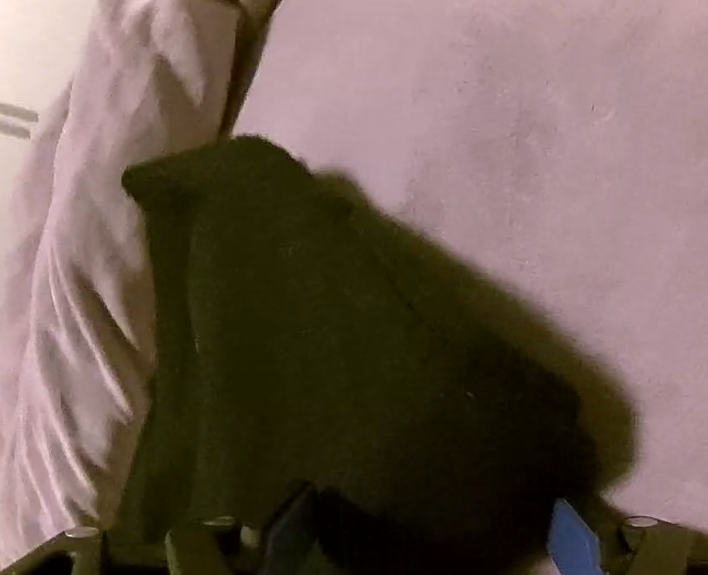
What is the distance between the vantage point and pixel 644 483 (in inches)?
4.47

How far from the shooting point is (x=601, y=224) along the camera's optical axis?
0.143m

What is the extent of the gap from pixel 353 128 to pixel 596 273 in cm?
17.0

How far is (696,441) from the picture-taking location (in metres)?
0.106

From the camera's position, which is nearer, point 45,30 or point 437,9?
point 437,9

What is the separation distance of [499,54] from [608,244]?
0.290ft

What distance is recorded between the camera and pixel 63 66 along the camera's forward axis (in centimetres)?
174.5

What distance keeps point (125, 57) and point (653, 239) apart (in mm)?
452

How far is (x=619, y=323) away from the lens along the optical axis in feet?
0.430

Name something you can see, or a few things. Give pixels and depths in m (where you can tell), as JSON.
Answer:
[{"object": "duvet", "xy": [105, 220], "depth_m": 0.476}, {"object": "sweater", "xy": [354, 368]}]

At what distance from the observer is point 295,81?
14.98 inches

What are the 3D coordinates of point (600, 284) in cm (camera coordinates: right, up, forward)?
(5.8, 0.1, 13.9)

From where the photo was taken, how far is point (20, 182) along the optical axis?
0.779 metres

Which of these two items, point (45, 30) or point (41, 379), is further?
point (45, 30)

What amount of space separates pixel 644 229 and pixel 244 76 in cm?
42.2

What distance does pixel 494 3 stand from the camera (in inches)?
8.03

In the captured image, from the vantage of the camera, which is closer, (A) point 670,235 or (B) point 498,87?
(A) point 670,235

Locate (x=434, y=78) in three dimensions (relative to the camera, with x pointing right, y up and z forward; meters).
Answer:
(0.029, 0.081, 0.228)
